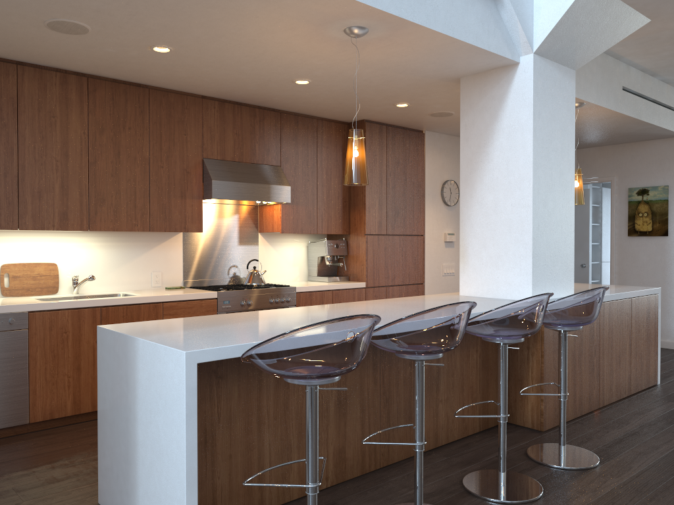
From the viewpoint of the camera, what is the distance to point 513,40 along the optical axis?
3947 mm

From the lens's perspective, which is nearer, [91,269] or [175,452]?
[175,452]

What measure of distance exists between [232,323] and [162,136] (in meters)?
2.37

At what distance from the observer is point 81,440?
3718 mm

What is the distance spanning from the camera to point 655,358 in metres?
5.12

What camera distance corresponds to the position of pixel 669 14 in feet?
13.7

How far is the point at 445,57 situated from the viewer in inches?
154

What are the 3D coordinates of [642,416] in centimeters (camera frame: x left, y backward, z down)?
(-221, -422, 119)

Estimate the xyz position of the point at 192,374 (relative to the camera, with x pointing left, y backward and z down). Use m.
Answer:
(0.53, -2.16, 0.45)

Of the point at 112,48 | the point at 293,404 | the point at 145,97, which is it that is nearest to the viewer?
the point at 293,404

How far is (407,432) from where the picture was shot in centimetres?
338

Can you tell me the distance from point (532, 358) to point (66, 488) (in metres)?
2.89

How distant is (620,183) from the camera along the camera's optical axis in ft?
24.1

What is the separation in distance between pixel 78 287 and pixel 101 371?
1953mm

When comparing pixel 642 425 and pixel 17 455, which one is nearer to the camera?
pixel 17 455

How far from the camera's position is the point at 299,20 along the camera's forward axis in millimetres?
3261

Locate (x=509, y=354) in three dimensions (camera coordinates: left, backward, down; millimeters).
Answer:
(-1191, -4039, 708)

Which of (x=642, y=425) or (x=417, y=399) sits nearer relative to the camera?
(x=417, y=399)

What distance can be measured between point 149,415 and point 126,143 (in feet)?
8.89

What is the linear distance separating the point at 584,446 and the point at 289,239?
3378mm

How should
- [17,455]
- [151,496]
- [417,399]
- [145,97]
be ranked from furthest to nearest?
[145,97] > [17,455] > [417,399] > [151,496]

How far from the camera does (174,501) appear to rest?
221 centimetres

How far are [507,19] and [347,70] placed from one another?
44.5 inches
